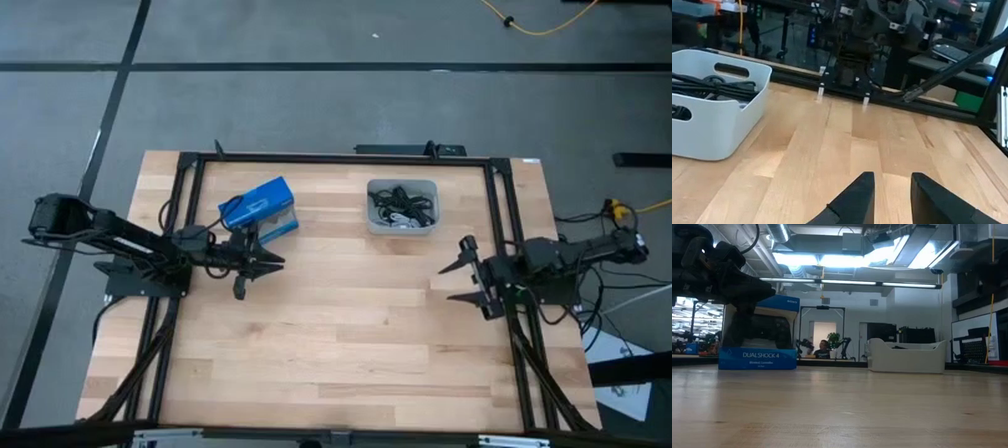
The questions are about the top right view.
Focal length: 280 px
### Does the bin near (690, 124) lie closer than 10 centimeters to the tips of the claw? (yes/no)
no

